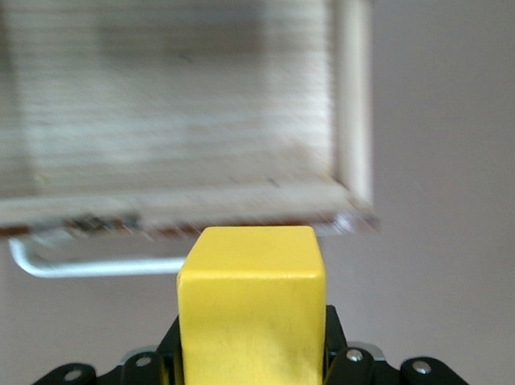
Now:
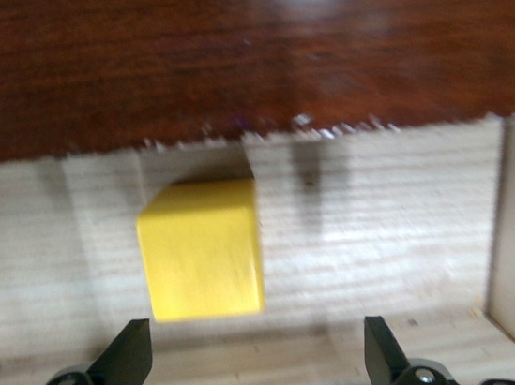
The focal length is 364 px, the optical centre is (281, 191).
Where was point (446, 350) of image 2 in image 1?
[288, 191]
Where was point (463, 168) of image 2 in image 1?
[303, 51]
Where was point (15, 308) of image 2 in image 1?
out of view
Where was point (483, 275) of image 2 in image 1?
[328, 144]
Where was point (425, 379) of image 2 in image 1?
on the gripper
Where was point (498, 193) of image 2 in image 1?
[332, 73]
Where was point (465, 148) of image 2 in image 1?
[303, 36]
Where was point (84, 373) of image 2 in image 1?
on the gripper
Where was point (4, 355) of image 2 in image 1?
out of view
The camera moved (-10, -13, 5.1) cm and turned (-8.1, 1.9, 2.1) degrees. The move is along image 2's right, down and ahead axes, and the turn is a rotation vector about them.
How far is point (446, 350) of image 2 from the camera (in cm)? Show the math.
Same point in image 1: (288, 191)
Lens distortion: small
Corrected for the turn = (288, 191) rotated by (8.1, -1.9, -2.1) degrees = (275, 139)
Disparity in y = 139 - 350 = -211 px
Pixels from centre = 139 - 191 = -52 px
Depth = (focal length * move down - pixels from centre * move ahead) / disparity = (364 * (-13) - (-52) * 5.1) / (-211) = (-4732 - (-265.2)) / (-211) = -4466.8 / (-211) = 21.2 cm
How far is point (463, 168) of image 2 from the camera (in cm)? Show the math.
Same point in image 1: (303, 51)
Lens distortion: small
Corrected for the turn = (303, 51) rotated by (8.1, -1.9, -2.1) degrees = (286, -12)
Disparity in y = -12 - 168 = -180 px
Pixels from centre = -12 - 191 = -203 px
Depth = (focal length * move down - pixels from centre * move ahead) / disparity = (364 * (-13) - (-203) * 5.1) / (-180) = (-4732 - (-1035.3)) / (-180) = -3696.7 / (-180) = 20.5 cm
